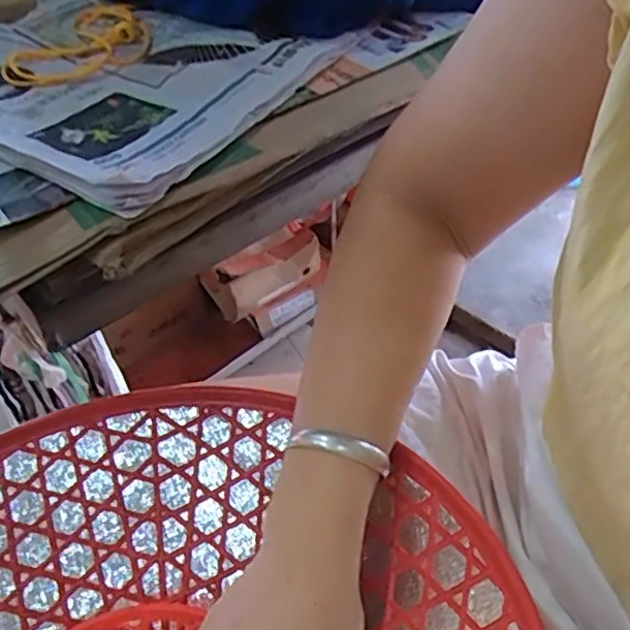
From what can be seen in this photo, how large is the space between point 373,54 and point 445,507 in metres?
0.295

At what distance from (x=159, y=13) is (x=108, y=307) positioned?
0.250 m

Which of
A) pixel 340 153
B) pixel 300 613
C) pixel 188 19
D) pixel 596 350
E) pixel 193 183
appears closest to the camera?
pixel 596 350

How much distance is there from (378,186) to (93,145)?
15.7cm

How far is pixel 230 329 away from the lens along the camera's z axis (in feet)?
3.603

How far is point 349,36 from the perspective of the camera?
1.477 feet

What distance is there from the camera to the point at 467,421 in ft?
1.468

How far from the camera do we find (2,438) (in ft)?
1.389

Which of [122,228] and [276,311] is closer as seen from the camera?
[122,228]

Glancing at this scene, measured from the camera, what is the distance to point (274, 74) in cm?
41.2

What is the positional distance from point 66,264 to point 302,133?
152 millimetres

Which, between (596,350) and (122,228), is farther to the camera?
(122,228)

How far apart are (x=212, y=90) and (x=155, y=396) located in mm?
197

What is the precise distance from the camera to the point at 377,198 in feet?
1.138

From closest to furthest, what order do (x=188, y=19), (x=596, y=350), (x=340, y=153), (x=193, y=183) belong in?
(x=596, y=350) < (x=193, y=183) < (x=340, y=153) < (x=188, y=19)

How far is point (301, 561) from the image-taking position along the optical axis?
31.2 cm

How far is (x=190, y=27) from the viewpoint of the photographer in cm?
46.3

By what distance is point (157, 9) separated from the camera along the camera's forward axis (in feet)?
1.583

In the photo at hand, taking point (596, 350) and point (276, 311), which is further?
point (276, 311)

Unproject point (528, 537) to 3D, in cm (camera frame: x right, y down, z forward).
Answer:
(13.0, 13.5, 38.5)

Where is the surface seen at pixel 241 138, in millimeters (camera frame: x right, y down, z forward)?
(-41, -99, 371)

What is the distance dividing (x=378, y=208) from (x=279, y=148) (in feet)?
0.230

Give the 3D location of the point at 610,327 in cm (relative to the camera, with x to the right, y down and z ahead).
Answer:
(10.6, 0.5, 23.0)
